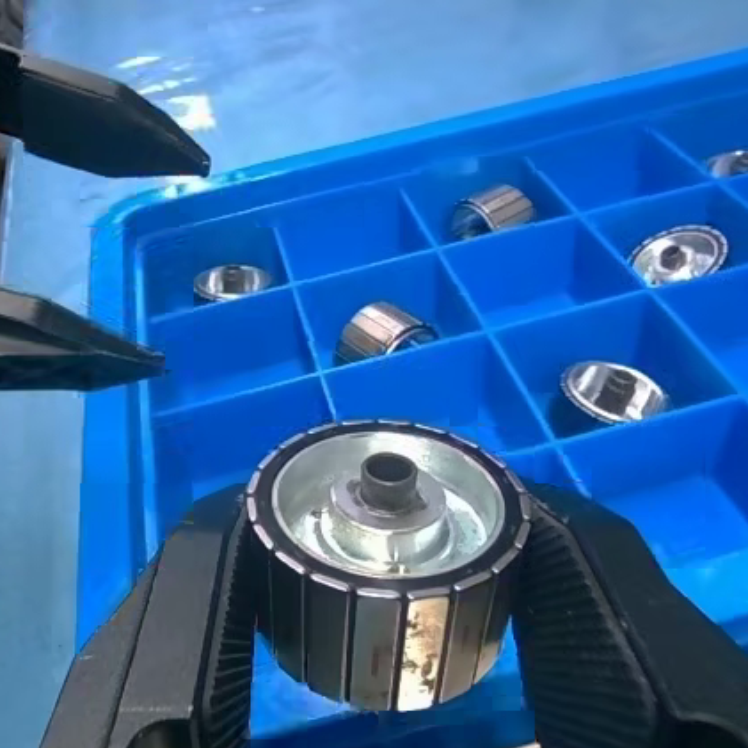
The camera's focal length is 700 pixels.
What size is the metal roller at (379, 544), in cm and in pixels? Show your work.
Actual size: about 3.8 cm
Opposite edges: (343, 700), (408, 423)
Size in pixels = sqrt((408 - 343)^2 + (700 - 423)^2) = 285 px
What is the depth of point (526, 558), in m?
0.085
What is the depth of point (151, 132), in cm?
19.8
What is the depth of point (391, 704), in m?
0.084
